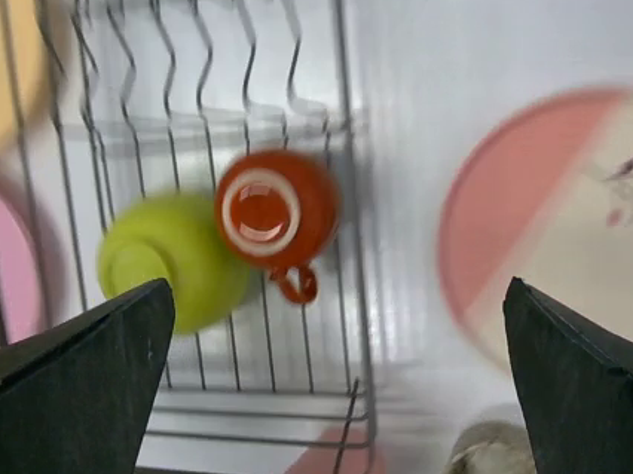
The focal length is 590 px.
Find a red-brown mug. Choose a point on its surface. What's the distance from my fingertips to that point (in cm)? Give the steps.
Where the fingertips would meet: at (336, 297), depth ≈ 14.9 cm
Red-brown mug: at (277, 196), depth ≈ 34.6 cm
Ahead = object depth - fingertip depth = 34.6 - 14.9 = 19.7 cm
Right of the fingertips ≈ -4.2 cm
Down from the fingertips ≈ -3.5 cm
Total distance = √(ahead² + right² + down²) = √(19.7² + (-4.2)² + (-3.5)²) = 20.4 cm
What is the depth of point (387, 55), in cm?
40.5
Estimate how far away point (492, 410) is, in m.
0.423
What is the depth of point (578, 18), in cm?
37.3
